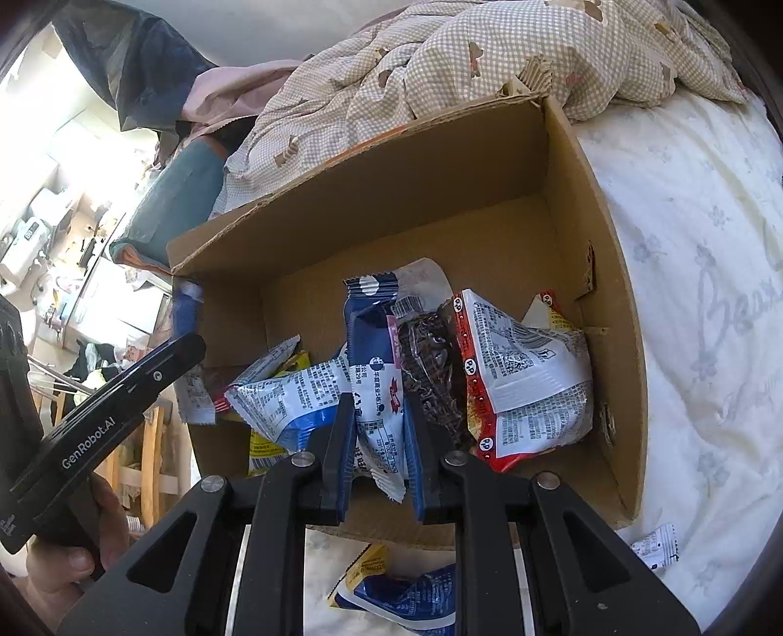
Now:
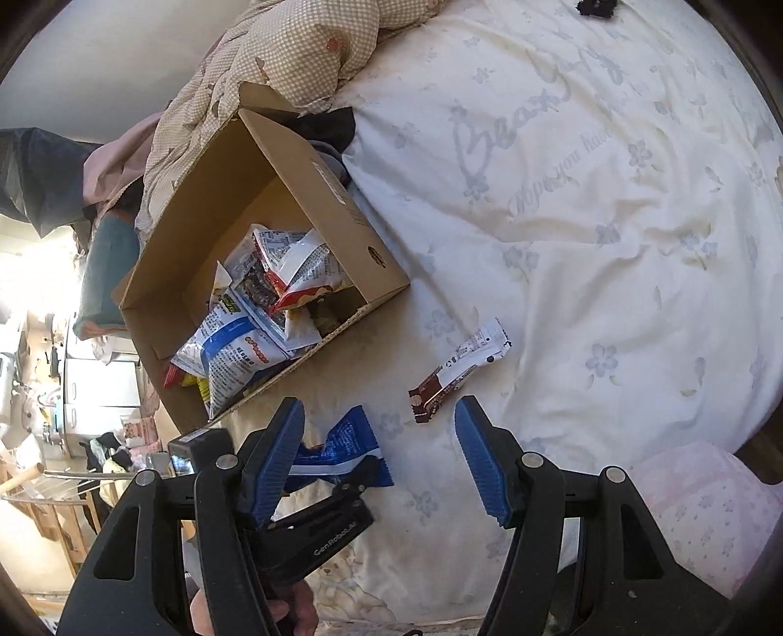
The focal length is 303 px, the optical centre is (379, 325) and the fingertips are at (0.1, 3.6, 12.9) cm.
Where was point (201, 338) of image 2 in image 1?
[297, 403]
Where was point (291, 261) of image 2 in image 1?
[523, 387]
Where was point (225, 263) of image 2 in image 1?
[356, 291]
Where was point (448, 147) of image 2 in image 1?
[690, 297]
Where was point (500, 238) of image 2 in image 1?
[699, 430]
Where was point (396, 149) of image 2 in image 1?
[633, 260]
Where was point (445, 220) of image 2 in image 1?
[665, 388]
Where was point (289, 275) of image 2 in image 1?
[508, 404]
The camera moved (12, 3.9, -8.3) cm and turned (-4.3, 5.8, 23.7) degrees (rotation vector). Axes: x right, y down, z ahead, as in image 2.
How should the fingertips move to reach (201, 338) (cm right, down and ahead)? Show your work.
Same point in image 1: (297, 403)
Lens distortion: too large to triangulate
Depth ≈ 24.3 cm
Right of the camera ≈ -16.3 cm
Down from the camera ≈ 1.2 cm
From the fingertips = (right, down, depth) - fingertips = (-16.3, 1.2, 24.3) - (0.1, 3.6, 12.9) = (-16.4, -2.4, 11.4) cm
Between the fingers? no
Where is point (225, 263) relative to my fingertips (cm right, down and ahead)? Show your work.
Same point in image 1: (356, 291)
Lens distortion: too large to triangulate
Depth ≈ 29.6 cm
Right of the camera ≈ -16.8 cm
Down from the camera ≈ -6.7 cm
From the fingertips = (right, down, depth) - fingertips = (-16.8, -6.7, 29.6) - (0.1, 3.6, 12.9) = (-16.9, -10.3, 16.7) cm
Between the fingers? no
